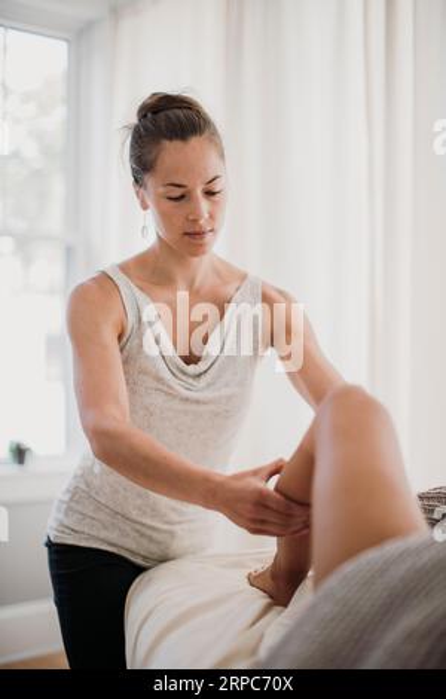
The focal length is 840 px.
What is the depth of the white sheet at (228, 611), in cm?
116.7
